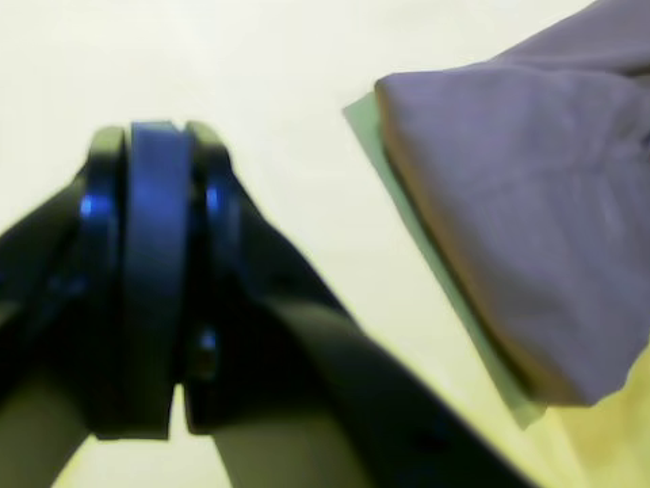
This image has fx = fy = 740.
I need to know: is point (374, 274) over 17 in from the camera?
No.
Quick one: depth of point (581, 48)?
453 mm.
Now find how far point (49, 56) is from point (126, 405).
158 mm.
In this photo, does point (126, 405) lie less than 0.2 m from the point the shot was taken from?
Yes.
